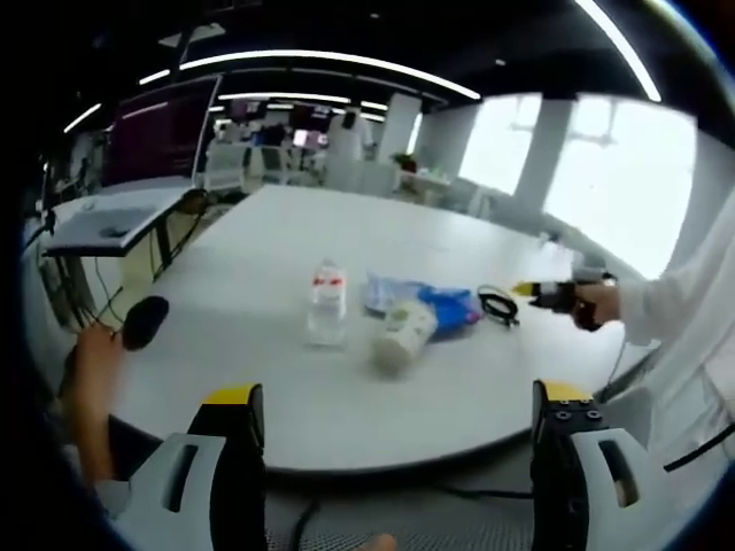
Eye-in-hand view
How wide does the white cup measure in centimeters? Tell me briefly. Close to 5.5 centimetres.
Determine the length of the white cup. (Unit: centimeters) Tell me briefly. 9.8 centimetres end to end.
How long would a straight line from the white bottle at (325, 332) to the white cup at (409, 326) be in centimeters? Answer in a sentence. The distance is about 11.9 centimetres.
